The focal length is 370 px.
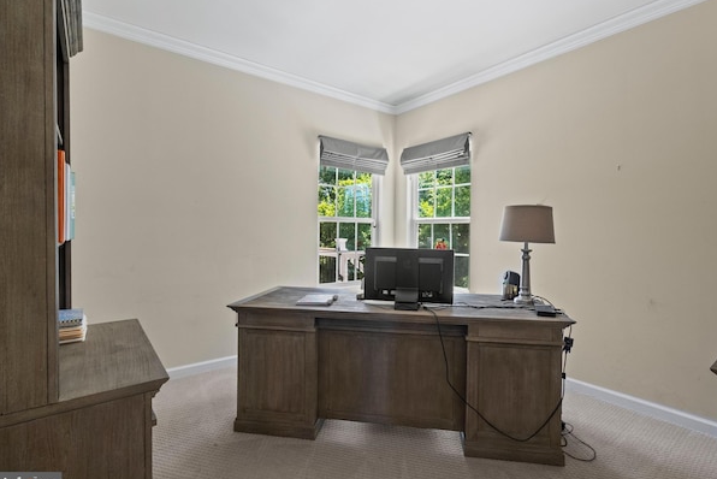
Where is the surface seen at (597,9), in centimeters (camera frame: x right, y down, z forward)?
(163, -157, 249)

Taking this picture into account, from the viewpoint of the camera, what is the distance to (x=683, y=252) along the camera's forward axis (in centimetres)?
230

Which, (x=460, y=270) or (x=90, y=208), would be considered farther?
(x=460, y=270)

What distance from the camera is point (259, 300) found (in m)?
2.32

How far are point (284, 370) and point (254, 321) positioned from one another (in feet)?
1.09

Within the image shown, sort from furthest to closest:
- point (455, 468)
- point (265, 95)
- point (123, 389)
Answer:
point (265, 95)
point (455, 468)
point (123, 389)

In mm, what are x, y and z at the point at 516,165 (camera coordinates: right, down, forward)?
(1396, -651, 3219)

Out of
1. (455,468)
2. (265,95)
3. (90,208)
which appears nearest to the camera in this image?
(455,468)

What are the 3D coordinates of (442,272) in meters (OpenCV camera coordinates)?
(0.49, 0.19, 2.13)

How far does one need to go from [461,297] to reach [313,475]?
1.37 meters

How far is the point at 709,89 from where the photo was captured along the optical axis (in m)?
2.21

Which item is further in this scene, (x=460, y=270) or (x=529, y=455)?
(x=460, y=270)

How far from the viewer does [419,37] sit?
2855mm

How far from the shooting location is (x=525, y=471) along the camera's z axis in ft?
6.05

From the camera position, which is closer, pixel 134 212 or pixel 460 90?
pixel 134 212

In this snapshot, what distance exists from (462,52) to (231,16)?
183cm

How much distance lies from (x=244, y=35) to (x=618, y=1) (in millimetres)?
2643

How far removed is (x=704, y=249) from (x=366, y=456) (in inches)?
93.4

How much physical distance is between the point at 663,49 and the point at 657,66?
0.10 meters

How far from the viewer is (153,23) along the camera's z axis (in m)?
2.74

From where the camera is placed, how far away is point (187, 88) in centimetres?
307

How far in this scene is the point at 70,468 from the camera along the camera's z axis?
991 mm

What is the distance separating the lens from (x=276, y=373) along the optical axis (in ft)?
7.06
